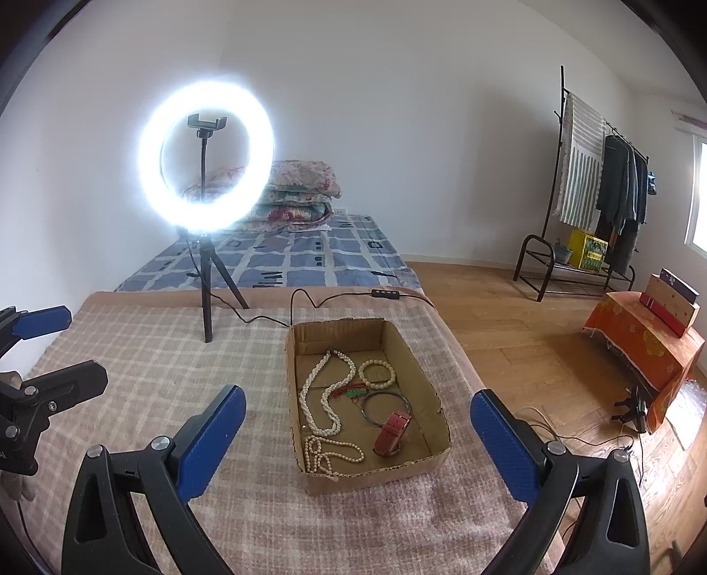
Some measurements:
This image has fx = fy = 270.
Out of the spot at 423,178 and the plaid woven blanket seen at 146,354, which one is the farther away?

spot at 423,178

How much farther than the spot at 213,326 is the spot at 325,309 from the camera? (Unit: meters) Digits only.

0.088

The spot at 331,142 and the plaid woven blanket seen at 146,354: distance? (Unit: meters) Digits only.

1.487

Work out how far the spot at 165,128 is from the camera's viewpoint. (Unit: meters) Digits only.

0.303

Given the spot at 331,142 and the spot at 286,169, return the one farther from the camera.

spot at 331,142

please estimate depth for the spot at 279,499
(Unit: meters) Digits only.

0.239

